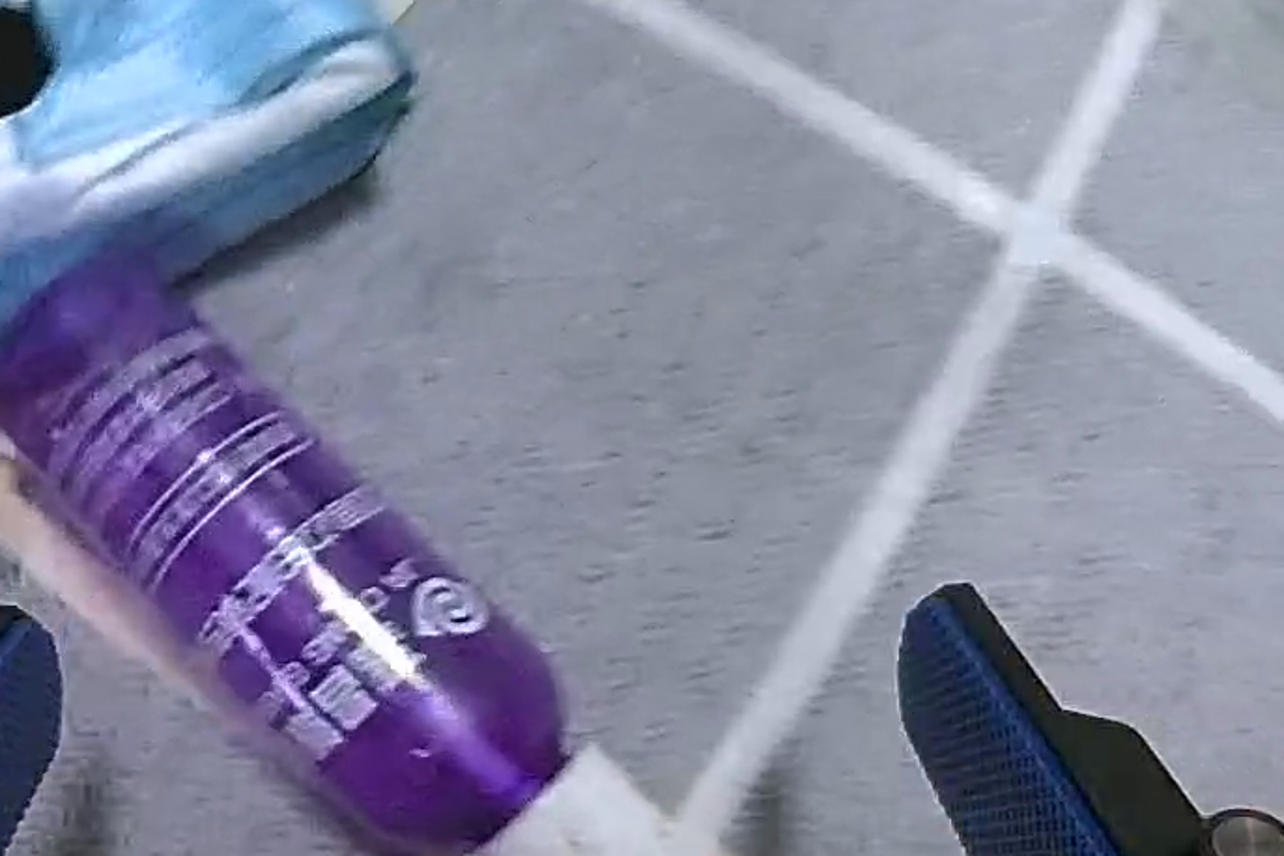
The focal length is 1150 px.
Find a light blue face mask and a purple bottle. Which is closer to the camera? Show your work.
Light blue face mask: at (225, 51), depth ≈ 16.3 cm
Purple bottle: at (341, 634), depth ≈ 13.0 cm
Compare the depths: 13.0 < 16.3
Closer to the camera: purple bottle
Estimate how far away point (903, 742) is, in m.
0.152
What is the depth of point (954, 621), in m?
0.105
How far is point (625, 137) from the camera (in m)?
0.188
